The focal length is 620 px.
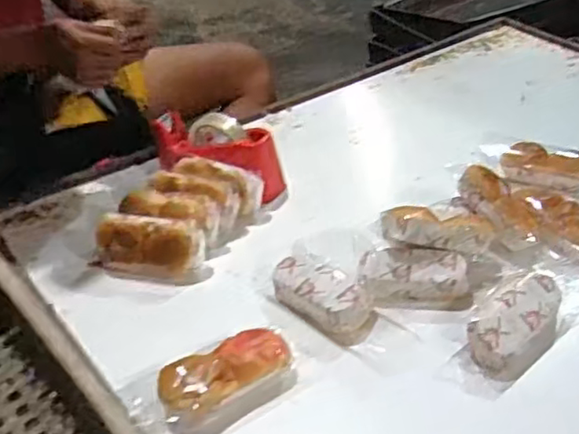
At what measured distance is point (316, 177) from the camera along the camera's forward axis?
42.28 inches

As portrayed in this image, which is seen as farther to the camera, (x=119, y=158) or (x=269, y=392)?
(x=119, y=158)

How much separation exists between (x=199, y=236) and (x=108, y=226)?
0.377 feet

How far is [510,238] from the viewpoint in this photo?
0.823m

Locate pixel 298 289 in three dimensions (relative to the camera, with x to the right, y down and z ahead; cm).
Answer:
(1.5, 9.0, 78.4)

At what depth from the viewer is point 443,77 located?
135.5 centimetres

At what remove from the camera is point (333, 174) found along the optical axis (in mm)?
1084

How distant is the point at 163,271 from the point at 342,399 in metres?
0.321

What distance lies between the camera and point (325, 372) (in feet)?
2.385

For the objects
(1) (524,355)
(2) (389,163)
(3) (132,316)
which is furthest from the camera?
(2) (389,163)

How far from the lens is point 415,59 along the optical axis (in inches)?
56.60

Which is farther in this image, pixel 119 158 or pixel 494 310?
pixel 119 158

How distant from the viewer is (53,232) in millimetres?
1019

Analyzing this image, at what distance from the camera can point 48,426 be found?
63.5cm

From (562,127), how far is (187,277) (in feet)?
2.590

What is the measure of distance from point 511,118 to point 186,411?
884 mm

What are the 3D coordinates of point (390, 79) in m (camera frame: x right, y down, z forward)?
(0.226, -0.299, 1.374)

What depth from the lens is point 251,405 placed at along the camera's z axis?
27.43 inches

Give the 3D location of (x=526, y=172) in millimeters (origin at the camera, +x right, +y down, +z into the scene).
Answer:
(390, -77, 976)

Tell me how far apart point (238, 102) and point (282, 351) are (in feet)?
2.080

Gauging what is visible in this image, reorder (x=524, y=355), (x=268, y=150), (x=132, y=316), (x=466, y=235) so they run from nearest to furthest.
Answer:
(x=524, y=355), (x=466, y=235), (x=132, y=316), (x=268, y=150)

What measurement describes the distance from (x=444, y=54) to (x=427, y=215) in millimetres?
755

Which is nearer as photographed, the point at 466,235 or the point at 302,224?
the point at 466,235
